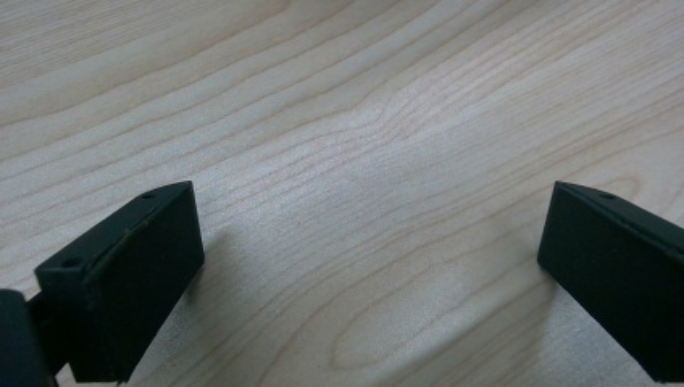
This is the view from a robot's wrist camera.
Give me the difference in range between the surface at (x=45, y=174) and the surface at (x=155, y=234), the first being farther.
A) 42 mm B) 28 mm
A) 42 mm
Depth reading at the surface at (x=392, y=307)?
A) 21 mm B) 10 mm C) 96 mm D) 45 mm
C) 96 mm
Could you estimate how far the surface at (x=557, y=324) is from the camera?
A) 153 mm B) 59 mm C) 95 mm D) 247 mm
C) 95 mm
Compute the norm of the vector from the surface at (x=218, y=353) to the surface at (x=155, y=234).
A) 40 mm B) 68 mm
A) 40 mm
